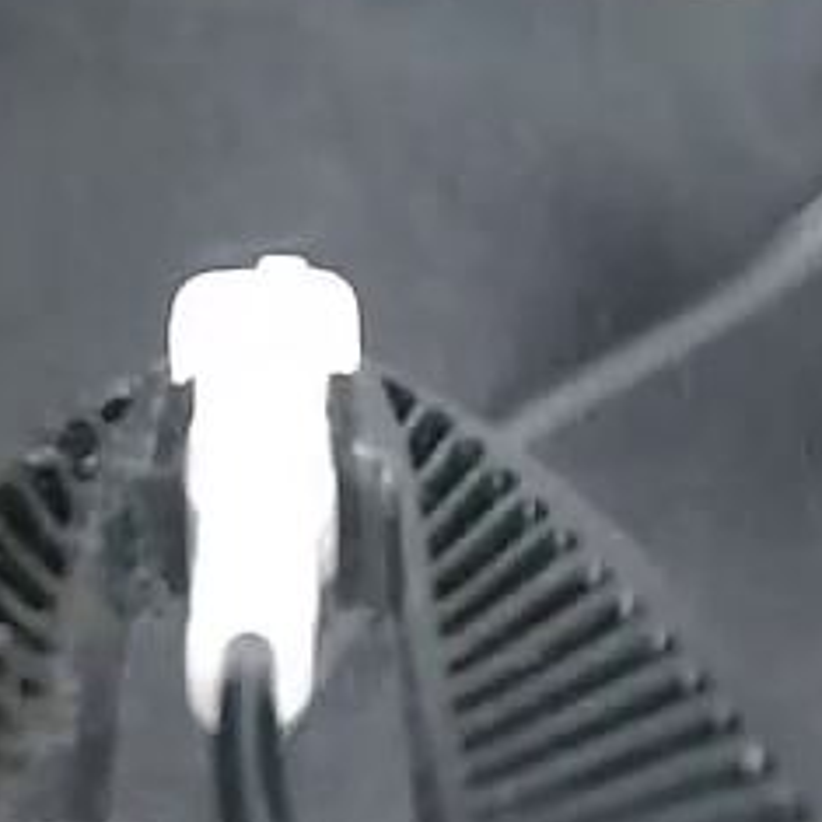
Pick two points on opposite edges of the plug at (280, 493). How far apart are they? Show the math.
Physical span ≈ 1.1 cm
Opposite edges: (187, 493), (337, 493)
Span in pixels = 337 - 187 = 150 px
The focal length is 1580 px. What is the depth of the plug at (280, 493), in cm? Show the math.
Distance = focal length × physical span / span in pixels = 1580 × 1.1 / 150 = 11.6 cm
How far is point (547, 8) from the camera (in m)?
0.18
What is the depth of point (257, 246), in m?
0.19
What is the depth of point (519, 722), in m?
0.09
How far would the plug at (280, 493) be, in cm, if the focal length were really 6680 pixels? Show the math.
Distance = focal length × physical span / span in pixels = 6680 × 1.1 / 150 = 49.0 cm
